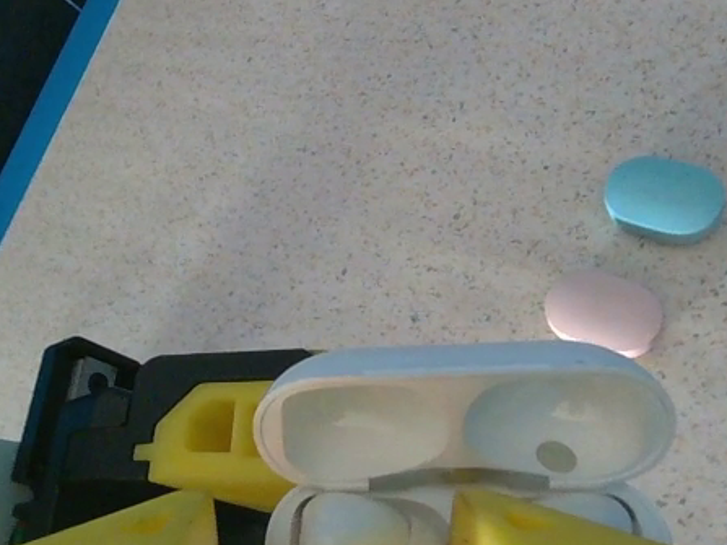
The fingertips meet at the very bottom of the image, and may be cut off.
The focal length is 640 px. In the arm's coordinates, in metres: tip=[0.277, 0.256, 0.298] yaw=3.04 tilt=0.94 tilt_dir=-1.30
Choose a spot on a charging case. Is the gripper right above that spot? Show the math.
Charging case: pixel (461, 418)
Going straight down, the gripper lands at: (333, 522)
Gap right in the image ≈ 0.021 m
Gap up in the image ≈ 0.013 m
Image right, in the arm's axes = (cos(yaw), sin(yaw)) = (cos(3.04), sin(3.04)) = (-0.995, 0.101)
Image up, in the arm's axes = (-sin(yaw), cos(yaw)) = (-0.101, -0.995)
Move = gap right × image right + gap up × image up = 0.021 × (-0.995, 0.101) + 0.013 × (-0.101, -0.995) = (-0.022, -0.011) m
Goal = tip + move = (0.277, 0.256) + (-0.022, -0.011) = (0.255, 0.245) m
Distance to move = √((-0.022)² + (-0.011)²) = 0.025 m
Lined up (within 0.02 m)? 0.025 ≥ 0.02, so no
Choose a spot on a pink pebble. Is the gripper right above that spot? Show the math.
Pink pebble: pixel (604, 314)
Going straight down, the gripper lands at: (333, 522)
Gap right in the image ≈ 0.032 m
Gap up in the image ≈ 0.110 m
Image right, in the arm's axes = (cos(yaw), sin(yaw)) = (cos(3.04), sin(3.04)) = (-0.995, 0.101)
Image up, in the arm's axes = (-sin(yaw), cos(yaw)) = (-0.101, -0.995)
Move = gap right × image right + gap up × image up = 0.032 × (-0.995, 0.101) + 0.110 × (-0.101, -0.995) = (-0.043, -0.106) m
Goal = tip + move = (0.277, 0.256) + (-0.043, -0.106) = (0.234, 0.150) m
Distance to move = √((-0.043)² + (-0.106)²) = 0.114 m
Lined up (within 0.02 m)? 0.114 ≥ 0.02, so no
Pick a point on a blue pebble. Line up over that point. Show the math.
Blue pebble: pixel (664, 197)
Going straight down, the gripper lands at: (333, 522)
Gap right in the image ≈ 0.072 m
Gap up in the image ≈ 0.168 m
Image right, in the arm's axes = (cos(yaw), sin(yaw)) = (cos(3.04), sin(3.04)) = (-0.995, 0.101)
Image up, in the arm's axes = (-sin(yaw), cos(yaw)) = (-0.101, -0.995)
Move = gap right × image right + gap up × image up = 0.072 × (-0.995, 0.101) + 0.168 × (-0.101, -0.995) = (-0.089, -0.160) m
Goal = tip + move = (0.277, 0.256) + (-0.089, -0.160) = (0.188, 0.096) m
Distance to move = √((-0.089)² + (-0.160)²) = 0.183 m
Lined up before moving (within 0.02 m)? 0.183 ≥ 0.02, so no
